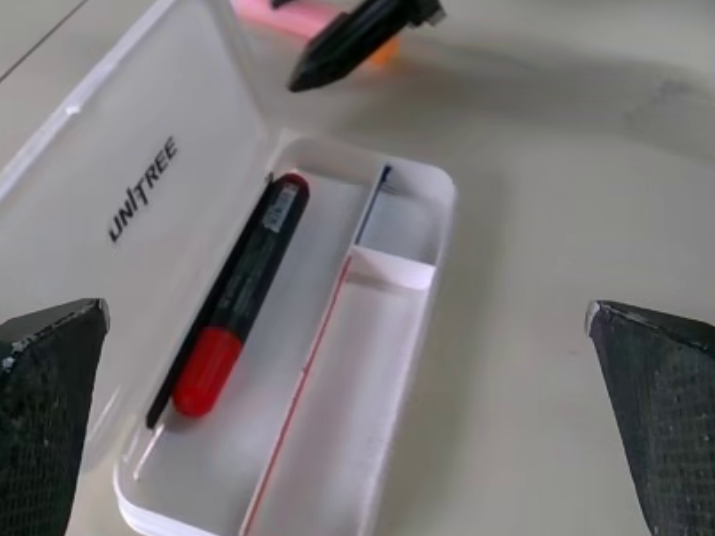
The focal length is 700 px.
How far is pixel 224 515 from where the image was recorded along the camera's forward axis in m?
0.231

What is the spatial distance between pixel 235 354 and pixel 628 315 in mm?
187

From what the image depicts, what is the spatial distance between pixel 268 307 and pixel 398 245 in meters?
0.069

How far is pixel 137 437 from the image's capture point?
241mm

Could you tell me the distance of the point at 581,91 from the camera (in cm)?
42.3

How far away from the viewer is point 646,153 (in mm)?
396

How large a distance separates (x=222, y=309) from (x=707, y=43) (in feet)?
1.274

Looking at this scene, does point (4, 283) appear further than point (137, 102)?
No

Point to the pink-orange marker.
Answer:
(307, 13)

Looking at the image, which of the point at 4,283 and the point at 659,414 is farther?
the point at 4,283

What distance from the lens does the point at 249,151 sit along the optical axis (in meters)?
0.320

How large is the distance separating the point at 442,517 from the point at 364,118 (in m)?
0.212

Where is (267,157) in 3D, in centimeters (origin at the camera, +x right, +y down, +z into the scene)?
(-4.4, -5.3, 33.8)

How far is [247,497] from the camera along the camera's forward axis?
0.237 metres

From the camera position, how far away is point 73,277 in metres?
0.217

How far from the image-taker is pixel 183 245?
0.273 meters

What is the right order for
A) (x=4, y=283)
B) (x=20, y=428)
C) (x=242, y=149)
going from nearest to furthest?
(x=20, y=428), (x=4, y=283), (x=242, y=149)

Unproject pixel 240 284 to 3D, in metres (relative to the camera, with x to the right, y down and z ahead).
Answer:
(-0.047, 0.007, 0.276)
